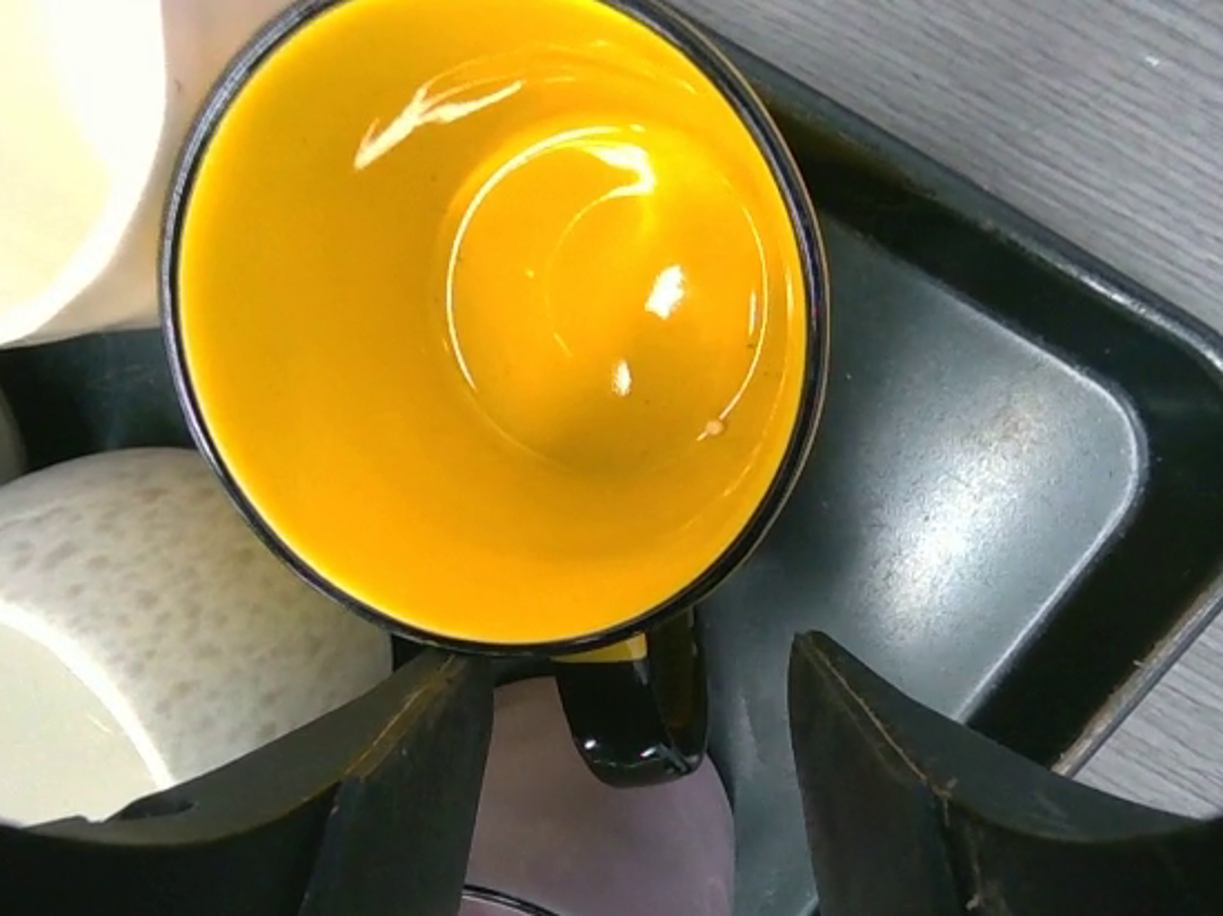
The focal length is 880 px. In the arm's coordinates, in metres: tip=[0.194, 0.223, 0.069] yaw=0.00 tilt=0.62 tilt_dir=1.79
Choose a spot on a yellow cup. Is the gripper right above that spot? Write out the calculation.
Yellow cup: at (496, 272)
Going straight down, the gripper lands at: (638, 648)
Error right in the picture ≈ -0.026 m
Error up in the picture ≈ 0.062 m
Picture right, in the arm's axes = (cos(yaw), sin(yaw)) = (cos(0.00), sin(0.00)) = (1.000, 0.000)
Picture up, in the arm's axes = (-sin(yaw), cos(yaw)) = (0.000, 1.000)
Move = error right · picture right + error up · picture up = -0.026 · (1.000, 0.000) + 0.062 · (0.000, 1.000) = (-0.026, 0.062) m
Target = tip + move = (0.194, 0.223) + (-0.026, 0.062) = (0.168, 0.285) m
Distance to move = √((-0.026)² + 0.062²) = 0.067 m
Lined up (within 0.02 m)? 0.067 ≥ 0.02, so no
